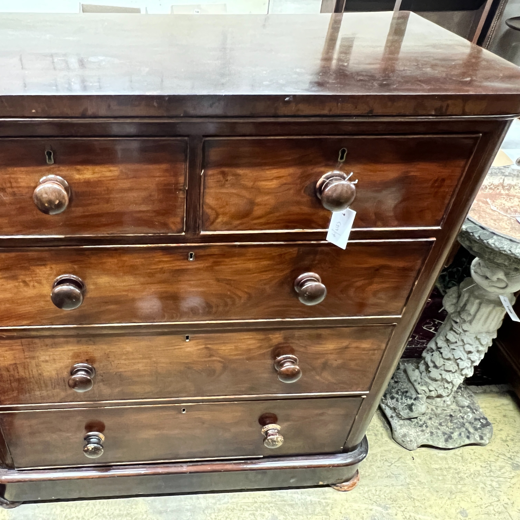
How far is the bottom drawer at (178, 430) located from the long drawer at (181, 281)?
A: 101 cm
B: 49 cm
B
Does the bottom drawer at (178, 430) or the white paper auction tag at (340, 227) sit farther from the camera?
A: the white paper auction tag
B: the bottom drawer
B
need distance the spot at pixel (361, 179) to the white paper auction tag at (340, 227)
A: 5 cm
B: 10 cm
B
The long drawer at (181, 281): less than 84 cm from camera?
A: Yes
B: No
B
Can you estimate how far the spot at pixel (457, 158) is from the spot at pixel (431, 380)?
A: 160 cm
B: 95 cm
B
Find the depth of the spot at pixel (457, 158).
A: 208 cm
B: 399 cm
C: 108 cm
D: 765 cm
C
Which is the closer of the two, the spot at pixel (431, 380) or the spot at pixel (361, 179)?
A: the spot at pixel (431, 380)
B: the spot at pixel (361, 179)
B
